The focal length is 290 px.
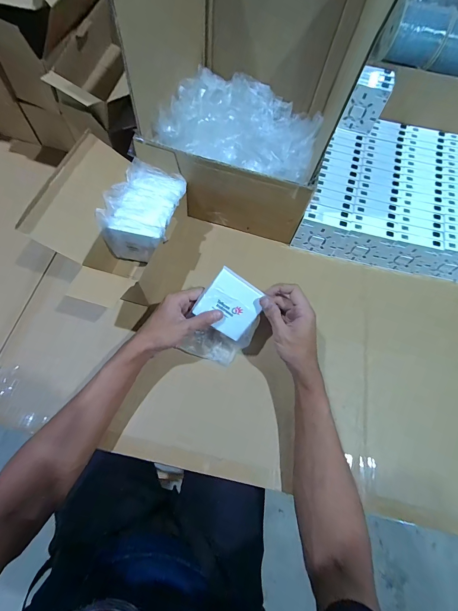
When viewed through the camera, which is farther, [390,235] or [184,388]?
[390,235]

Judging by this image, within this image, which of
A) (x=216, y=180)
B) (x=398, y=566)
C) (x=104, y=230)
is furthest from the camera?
(x=398, y=566)

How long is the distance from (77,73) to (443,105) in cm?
72.8

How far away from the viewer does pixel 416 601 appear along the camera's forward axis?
97.2 cm

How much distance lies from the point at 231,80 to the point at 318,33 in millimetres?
178

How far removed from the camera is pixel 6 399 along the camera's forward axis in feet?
1.431

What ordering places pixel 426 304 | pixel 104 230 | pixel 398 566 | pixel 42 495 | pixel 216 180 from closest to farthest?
pixel 42 495 < pixel 104 230 < pixel 216 180 < pixel 426 304 < pixel 398 566

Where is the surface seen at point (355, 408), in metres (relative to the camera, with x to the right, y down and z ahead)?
(0.208, 0.170, 0.473)

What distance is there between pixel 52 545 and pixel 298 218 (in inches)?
26.32

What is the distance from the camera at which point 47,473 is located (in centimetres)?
34.6

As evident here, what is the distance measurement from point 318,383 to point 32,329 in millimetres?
464

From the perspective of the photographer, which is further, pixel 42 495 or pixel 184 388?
pixel 184 388

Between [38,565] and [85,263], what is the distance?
0.486 metres

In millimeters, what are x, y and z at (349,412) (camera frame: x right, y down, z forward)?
(196, 175, 471)

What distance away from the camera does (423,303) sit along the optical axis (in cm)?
61.8

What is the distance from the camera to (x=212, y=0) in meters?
0.510

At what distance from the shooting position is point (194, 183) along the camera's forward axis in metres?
0.519

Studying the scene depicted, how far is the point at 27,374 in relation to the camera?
1.494 feet

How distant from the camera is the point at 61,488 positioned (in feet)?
1.163

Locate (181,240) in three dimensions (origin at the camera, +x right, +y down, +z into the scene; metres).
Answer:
(-0.095, -0.128, 0.573)

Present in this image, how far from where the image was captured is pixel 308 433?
39.2cm

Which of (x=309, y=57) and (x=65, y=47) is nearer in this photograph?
(x=65, y=47)

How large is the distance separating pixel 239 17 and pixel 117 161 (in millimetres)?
351
